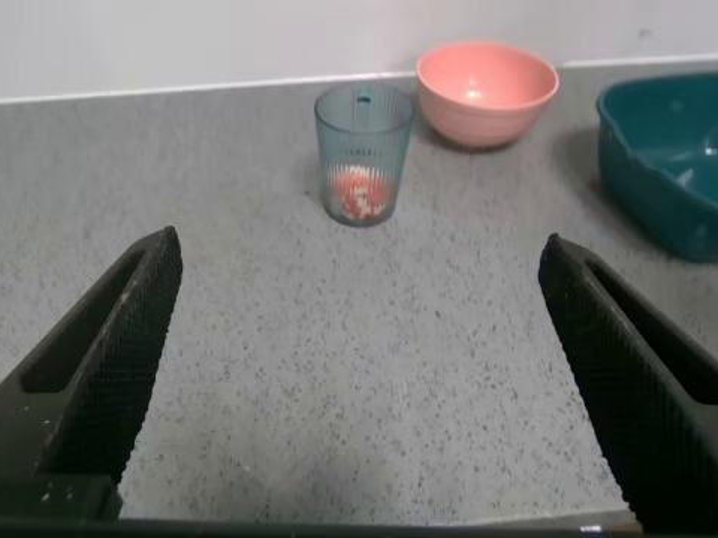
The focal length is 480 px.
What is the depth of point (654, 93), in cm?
47.7
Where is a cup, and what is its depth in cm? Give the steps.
Position in the image: (362, 153)
Edge pixels: (364, 84), (364, 226)
Apparent size = 226 − 84 = 142 px
Real size ≈ 13.0 cm
Distance from the camera = focal length × real size / apparent size = 480 × 13.0 / 142 = 43.9 cm
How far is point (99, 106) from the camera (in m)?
0.635
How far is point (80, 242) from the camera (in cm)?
46.3
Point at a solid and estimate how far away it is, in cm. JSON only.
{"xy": [356, 190], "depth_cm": 43.3}
